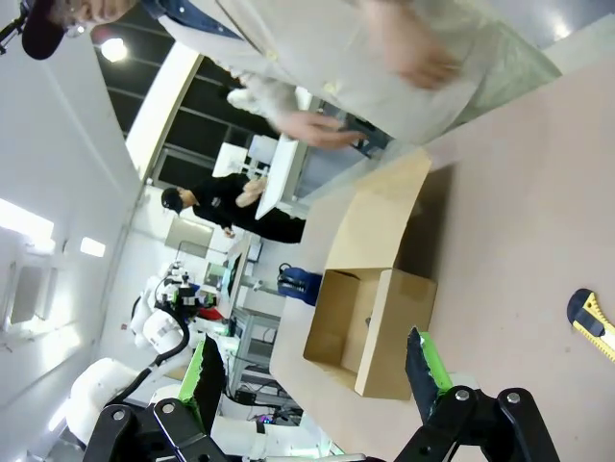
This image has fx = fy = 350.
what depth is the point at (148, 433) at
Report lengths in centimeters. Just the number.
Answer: 9.1
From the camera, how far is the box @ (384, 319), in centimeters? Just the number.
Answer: 46.1
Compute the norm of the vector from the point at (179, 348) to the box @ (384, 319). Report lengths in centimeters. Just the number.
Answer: 75.5
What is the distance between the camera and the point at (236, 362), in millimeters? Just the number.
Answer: 2266
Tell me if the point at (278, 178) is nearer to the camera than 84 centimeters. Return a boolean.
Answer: False
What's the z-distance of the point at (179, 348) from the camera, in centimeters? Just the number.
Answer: 98.3
